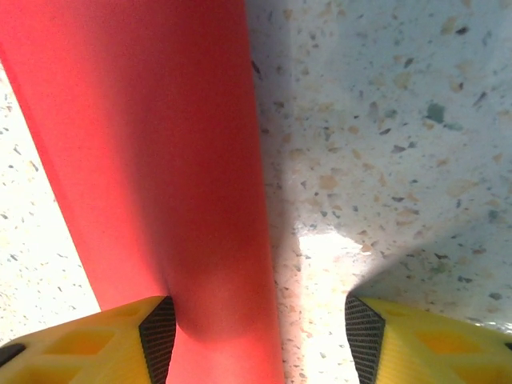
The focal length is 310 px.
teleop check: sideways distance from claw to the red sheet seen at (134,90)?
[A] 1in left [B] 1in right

A

